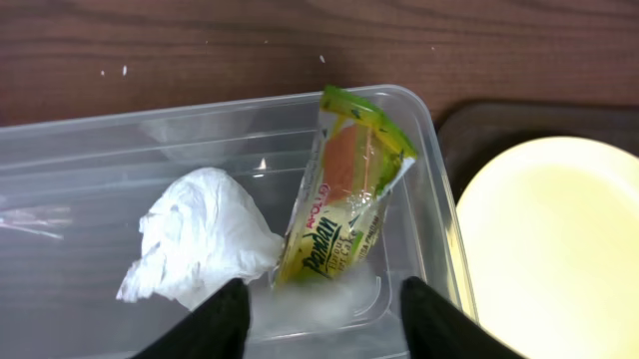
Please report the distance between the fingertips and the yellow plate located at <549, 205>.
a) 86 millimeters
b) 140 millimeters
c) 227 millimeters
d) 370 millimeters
c
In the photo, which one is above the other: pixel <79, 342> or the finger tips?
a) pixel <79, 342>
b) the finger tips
b
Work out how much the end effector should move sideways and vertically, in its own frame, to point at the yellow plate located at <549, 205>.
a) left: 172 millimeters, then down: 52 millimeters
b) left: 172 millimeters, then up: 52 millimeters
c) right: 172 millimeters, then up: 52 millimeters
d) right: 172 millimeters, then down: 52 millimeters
d
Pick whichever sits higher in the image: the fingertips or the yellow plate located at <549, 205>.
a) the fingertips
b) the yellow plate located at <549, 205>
b
